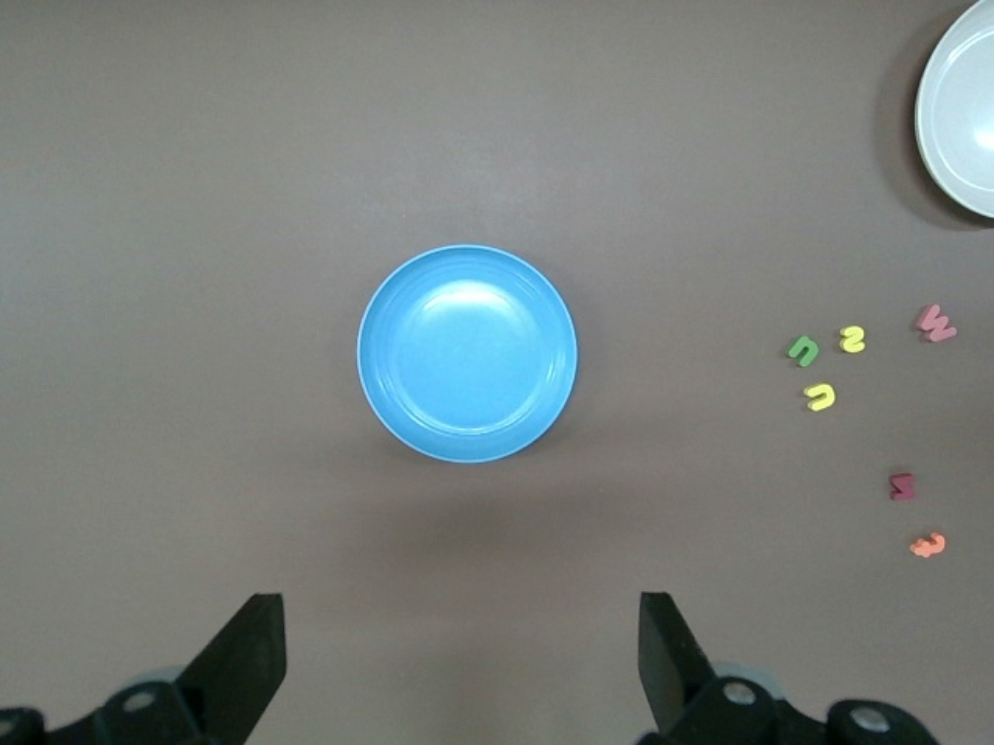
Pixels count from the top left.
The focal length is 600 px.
**Question:** Is moving up or moving down in the wrist cam view what aims the gripper at the blue plate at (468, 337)?
**Answer:** up

**Question:** What is the depth gap between the gripper fingertips and the blue plate, along the approach direction only?
**Answer:** about 399 mm

